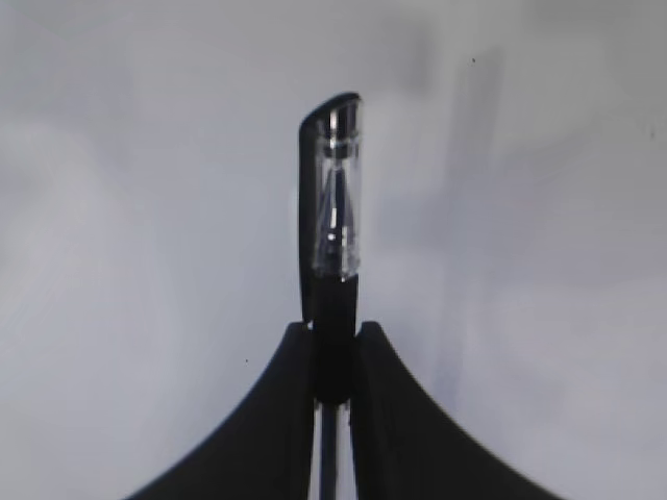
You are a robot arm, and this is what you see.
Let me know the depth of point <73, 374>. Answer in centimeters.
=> about 20.2 centimetres
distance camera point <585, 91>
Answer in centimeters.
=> about 20.2 centimetres
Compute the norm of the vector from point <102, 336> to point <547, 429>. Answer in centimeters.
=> about 19.4 centimetres
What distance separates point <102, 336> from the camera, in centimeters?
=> about 20.0 centimetres
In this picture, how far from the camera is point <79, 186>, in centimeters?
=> about 18.8 centimetres
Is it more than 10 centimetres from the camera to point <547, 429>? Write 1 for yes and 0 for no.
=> 1
